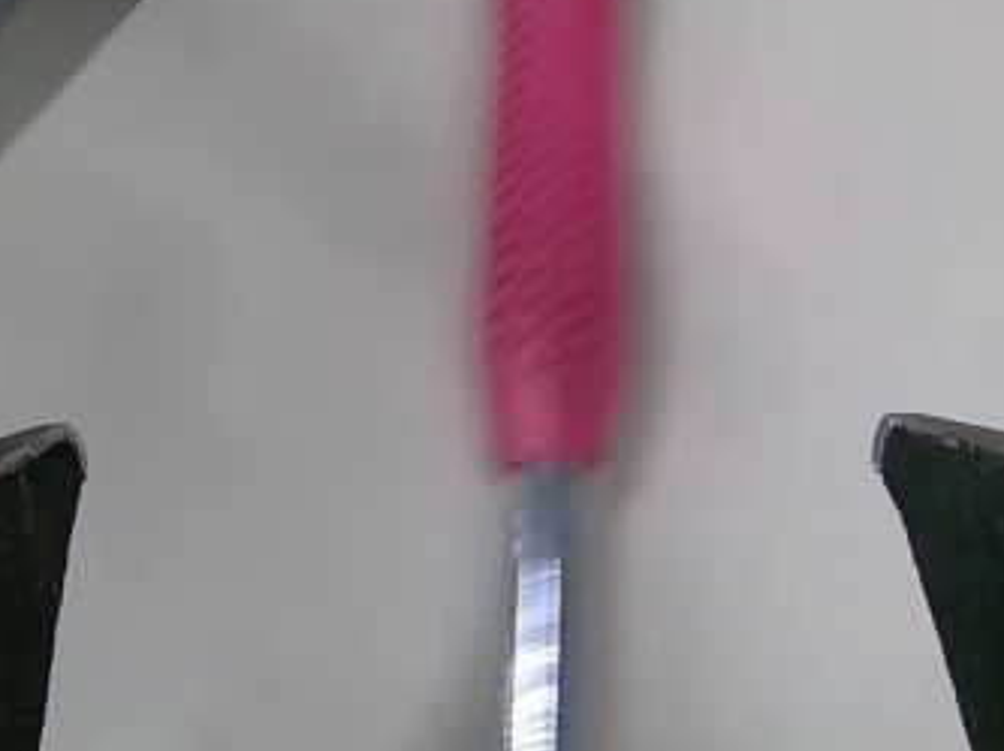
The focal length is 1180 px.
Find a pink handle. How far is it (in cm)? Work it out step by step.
Location: (553, 266)
Edges: (492, 180), (619, 180)
Span in pixels = 619 - 492 = 127 px
Actual span ≈ 1.9 cm
Depth = focal length · actual span / span in pixels = 1180 · 1.9 / 127 = 17.7 cm
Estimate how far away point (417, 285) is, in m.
0.18
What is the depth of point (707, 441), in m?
0.17
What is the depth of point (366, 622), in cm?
15.9
